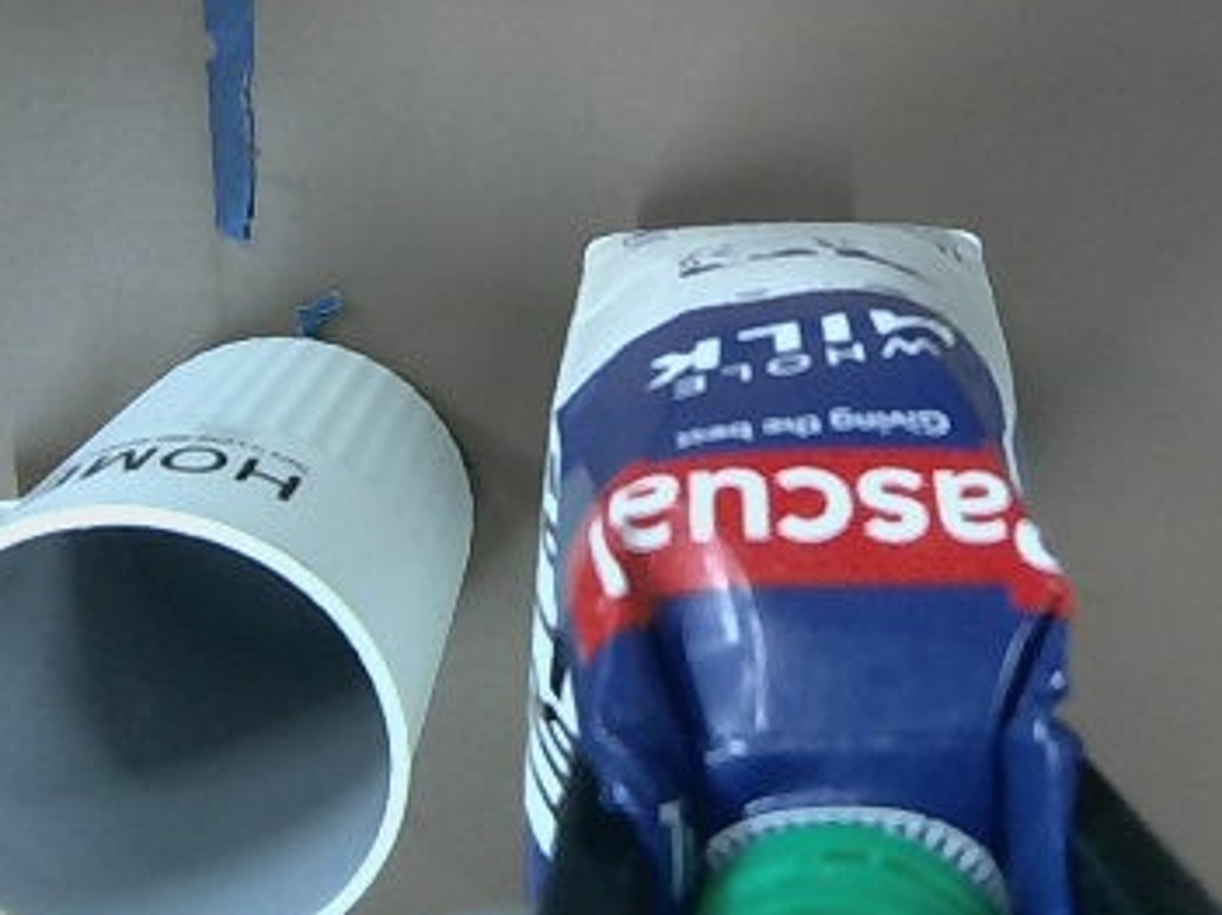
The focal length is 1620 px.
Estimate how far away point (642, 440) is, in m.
0.173
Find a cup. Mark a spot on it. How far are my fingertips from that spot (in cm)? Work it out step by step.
Where the fingertips would meet: at (832, 826), depth ≈ 16.0 cm
Cup: at (130, 694), depth ≈ 31.6 cm
Forward = object depth − fingertip depth = 31.6 − 16.0 = 15.6 cm
Right of the fingertips ≈ -12.6 cm
Down from the fingertips ≈ 3.0 cm
Distance = √(forward² + right² + down²) = √(15.6² + (-12.6)² + 3.0²) = 20.3 cm
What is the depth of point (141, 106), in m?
0.321
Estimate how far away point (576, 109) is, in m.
0.322
